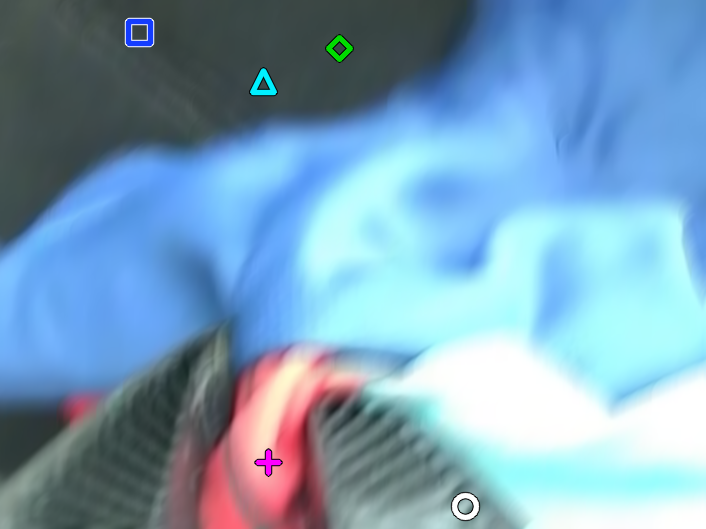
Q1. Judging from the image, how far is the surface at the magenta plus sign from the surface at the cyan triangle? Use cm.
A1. about 19.0cm

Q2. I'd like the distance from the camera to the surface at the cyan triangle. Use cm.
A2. about 27.8cm

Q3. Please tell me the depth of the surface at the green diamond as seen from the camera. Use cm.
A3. about 27.7cm

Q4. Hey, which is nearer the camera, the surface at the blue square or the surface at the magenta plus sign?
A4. the surface at the magenta plus sign

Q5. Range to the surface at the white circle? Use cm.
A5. about 9.2cm

